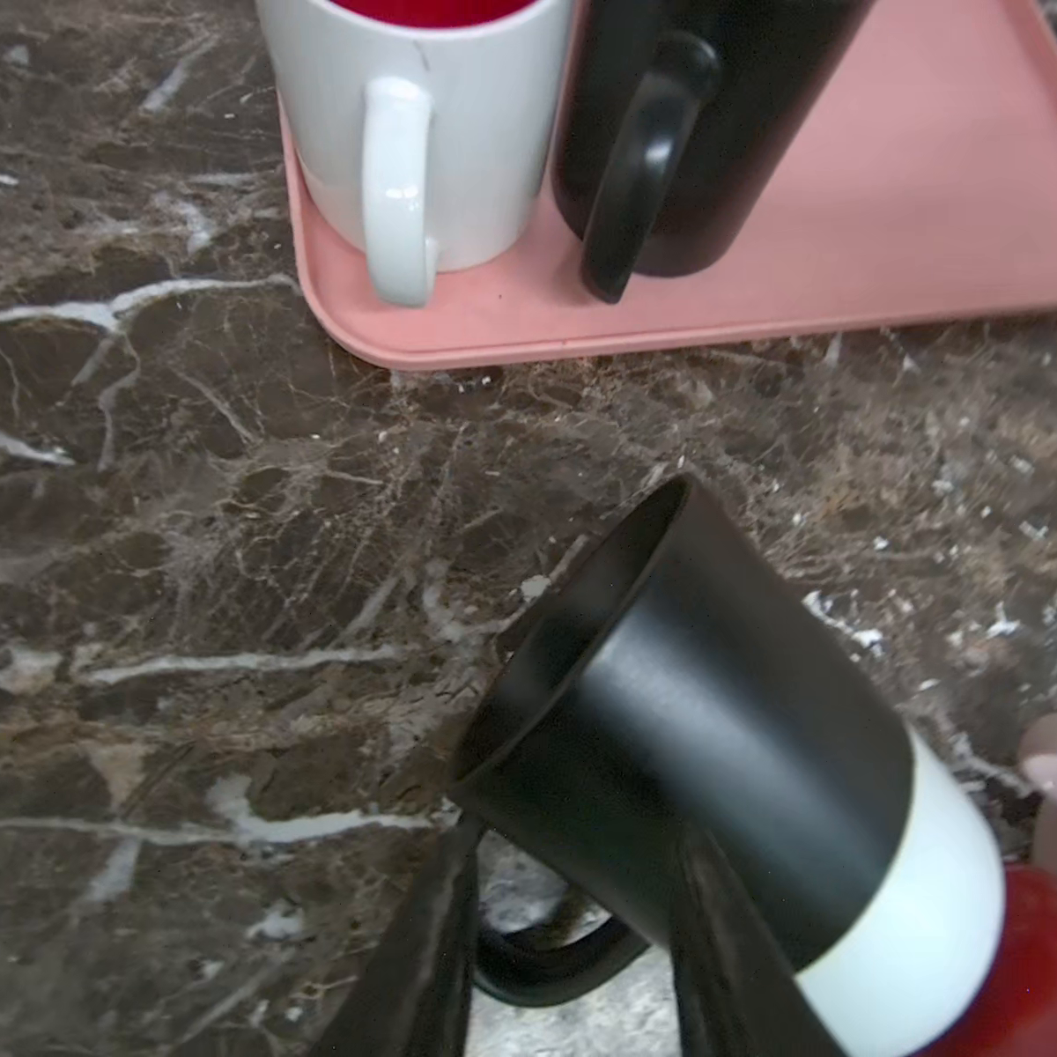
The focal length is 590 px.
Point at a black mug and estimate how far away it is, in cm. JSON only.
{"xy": [679, 706], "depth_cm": 10.3}
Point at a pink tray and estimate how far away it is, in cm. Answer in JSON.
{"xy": [949, 200], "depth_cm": 27.4}
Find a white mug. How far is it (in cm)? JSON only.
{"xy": [421, 112], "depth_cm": 14.3}
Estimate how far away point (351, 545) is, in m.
0.182
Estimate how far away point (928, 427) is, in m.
0.238
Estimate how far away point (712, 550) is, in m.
0.115
